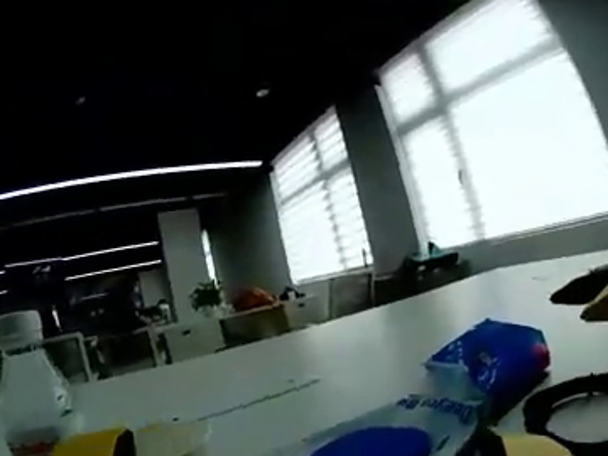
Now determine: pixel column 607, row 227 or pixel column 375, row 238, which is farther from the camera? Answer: pixel column 375, row 238
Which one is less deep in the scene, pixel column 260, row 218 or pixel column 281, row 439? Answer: pixel column 281, row 439
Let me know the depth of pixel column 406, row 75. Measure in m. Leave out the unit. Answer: 2.98
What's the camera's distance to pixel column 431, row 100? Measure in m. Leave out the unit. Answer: 2.79
